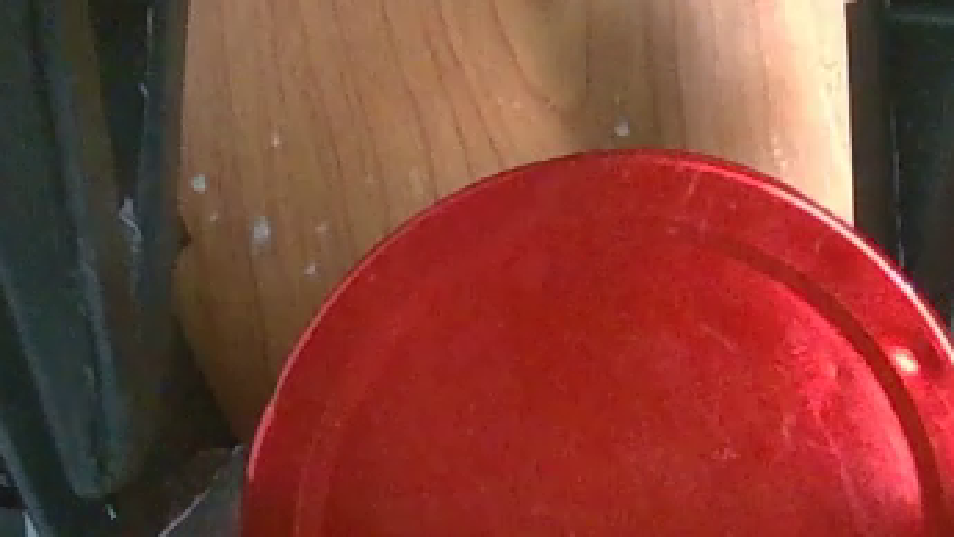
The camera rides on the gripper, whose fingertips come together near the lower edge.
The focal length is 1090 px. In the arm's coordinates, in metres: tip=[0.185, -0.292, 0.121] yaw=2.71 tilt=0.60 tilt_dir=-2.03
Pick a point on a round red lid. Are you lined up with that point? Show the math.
Round red lid: at (620, 502)
Spot straight below the gripper: (628, 523)
Error right in the picture ≈ 0.000 m
Error up in the picture ≈ 0.003 m
Picture right, in the arm's axes = (cos(yaw), sin(yaw)) = (cos(2.71), sin(2.71)) = (-0.908, 0.418)
Picture up, in the arm's axes = (-sin(yaw), cos(yaw)) = (-0.418, -0.908)
Move = error right * picture right + error up * picture up = 0.000 * (-0.908, 0.418) + 0.003 * (-0.418, -0.908) = (-0.001, -0.003) m
Target = tip + move = (0.185, -0.292) + (-0.001, -0.003) = (0.184, -0.295) m
Distance to move = sqrt((-0.001)^2 + (-0.003)^2) = 0.003 m
Lined up (within 0.02 m)? 0.003 < 0.02, so yes
